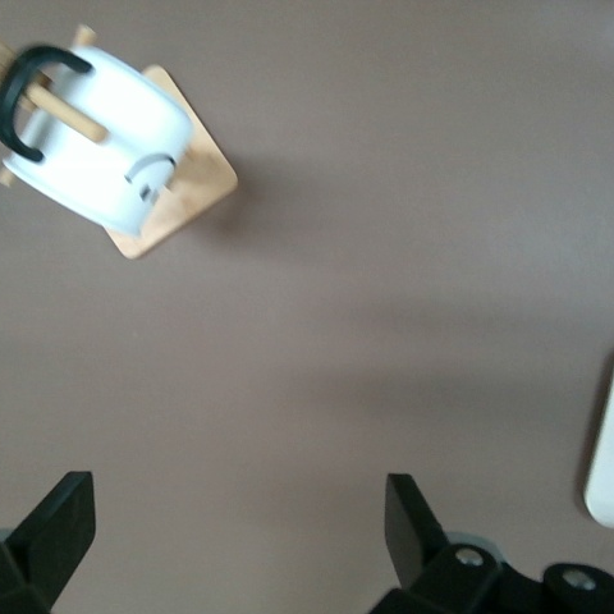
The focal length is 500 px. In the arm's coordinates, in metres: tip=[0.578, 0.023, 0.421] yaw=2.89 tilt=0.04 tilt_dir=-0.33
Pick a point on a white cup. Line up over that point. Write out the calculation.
White cup: at (109, 179)
Going straight down, the gripper lands at: (279, 334)
Gap right in the picture: about -0.091 m
Gap up in the picture: about 0.132 m
Picture right, in the arm's axes = (cos(yaw), sin(yaw)) = (cos(2.89), sin(2.89)) = (-0.969, 0.249)
Picture up, in the arm's axes = (-sin(yaw), cos(yaw)) = (-0.249, -0.969)
Move = gap right * picture right + gap up * picture up = -0.091 * (-0.969, 0.249) + 0.132 * (-0.249, -0.969) = (0.055, -0.151) m
Target = tip + move = (0.578, 0.023) + (0.055, -0.151) = (0.633, -0.128) m
Distance to move = sqrt(0.055^2 + (-0.151)^2) = 0.161 m
Lined up before moving (within 0.02 m)? 0.161 >= 0.02, so no
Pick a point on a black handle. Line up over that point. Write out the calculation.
Black handle: at (35, 56)
Going straight down, the gripper lands at: (279, 334)
Gap right in the picture: about -0.113 m
Gap up in the picture: about 0.188 m
Picture right, in the arm's axes = (cos(yaw), sin(yaw)) = (cos(2.89), sin(2.89)) = (-0.969, 0.249)
Picture up, in the arm's axes = (-sin(yaw), cos(yaw)) = (-0.249, -0.969)
Move = gap right * picture right + gap up * picture up = -0.113 * (-0.969, 0.249) + 0.188 * (-0.249, -0.969) = (0.063, -0.210) m
Target = tip + move = (0.578, 0.023) + (0.063, -0.210) = (0.641, -0.187) m
Distance to move = sqrt(0.063^2 + (-0.210)^2) = 0.219 m
Lined up before moving (within 0.02 m)? 0.219 >= 0.02, so no
